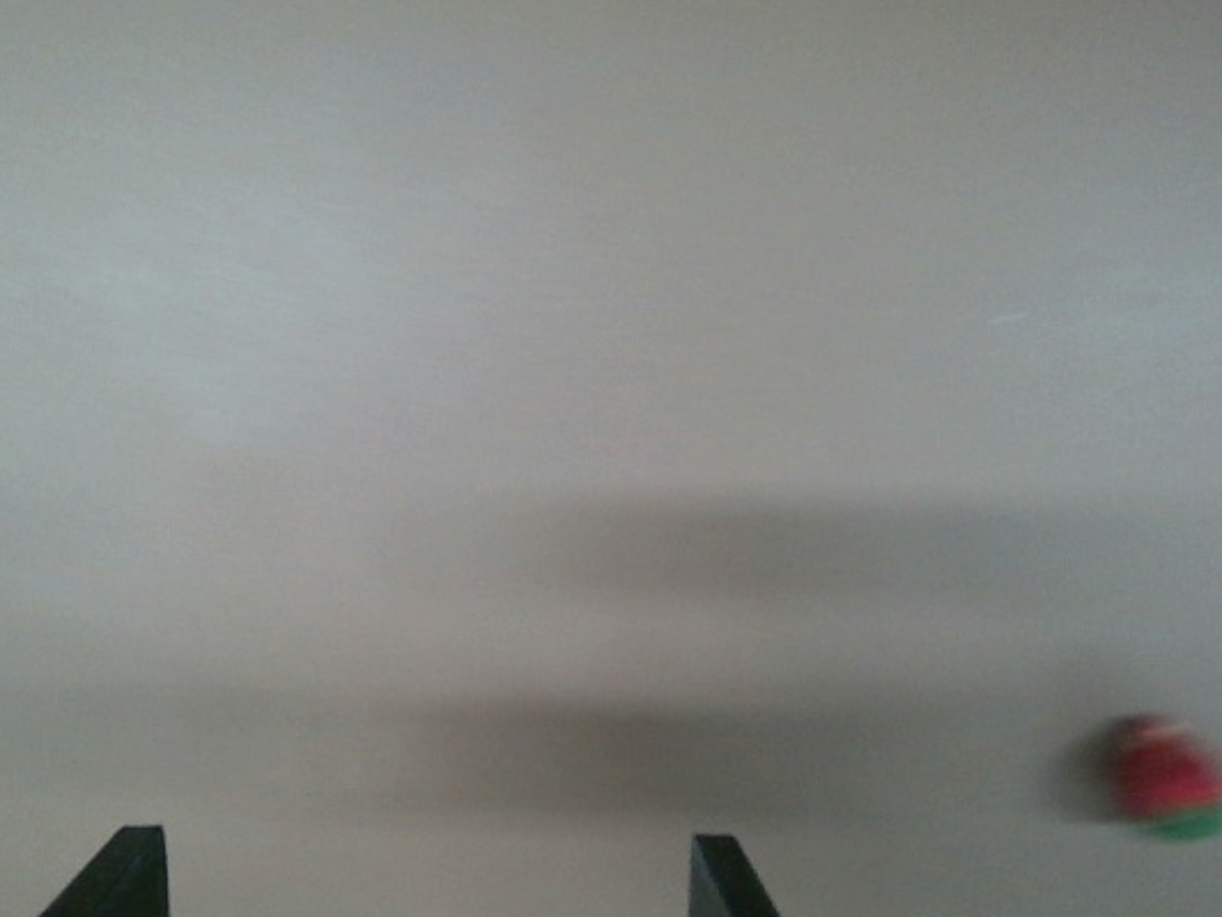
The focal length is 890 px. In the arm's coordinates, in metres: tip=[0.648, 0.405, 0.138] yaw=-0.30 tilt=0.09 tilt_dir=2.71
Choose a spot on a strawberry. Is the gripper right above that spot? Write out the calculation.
Strawberry: pixel (1165, 780)
Going straight down, the gripper lands at: (495, 658)
Error right in the image ≈ 0.211 m
Error up in the image ≈ -0.034 m
Image right, in the arm's axes = (cos(yaw), sin(yaw)) = (cos(-0.30), sin(-0.30)) = (0.955, -0.296)
Image up, in the arm's axes = (-sin(yaw), cos(yaw)) = (0.296, 0.955)
Move = error right · image right + error up · image up = 0.211 · (0.955, -0.296) + (-0.034) · (0.296, 0.955) = (0.191, -0.095) m
New position = tip + move = (0.648, 0.405) + (0.191, -0.095) = (0.839, 0.310) m
Distance to move = √(0.191² + (-0.095)²) = 0.213 m
Lined up (within 0.02 m)? 0.213 ≥ 0.02, so no
